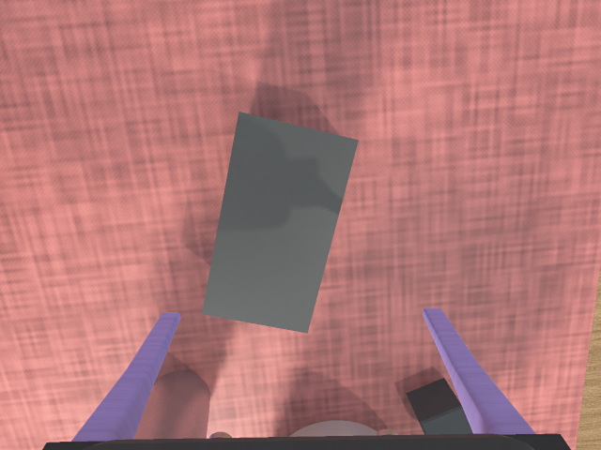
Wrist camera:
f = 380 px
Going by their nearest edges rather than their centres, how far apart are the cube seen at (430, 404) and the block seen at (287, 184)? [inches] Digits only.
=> 5
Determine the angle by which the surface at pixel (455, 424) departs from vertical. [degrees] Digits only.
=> 90
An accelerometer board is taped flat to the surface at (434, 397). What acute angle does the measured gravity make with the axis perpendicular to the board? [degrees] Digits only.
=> 90
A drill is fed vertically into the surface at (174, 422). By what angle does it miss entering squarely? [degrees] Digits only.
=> 87
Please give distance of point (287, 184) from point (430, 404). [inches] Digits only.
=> 8
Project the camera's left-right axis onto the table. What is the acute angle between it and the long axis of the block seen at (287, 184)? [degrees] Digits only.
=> 77
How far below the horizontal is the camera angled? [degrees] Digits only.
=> 75
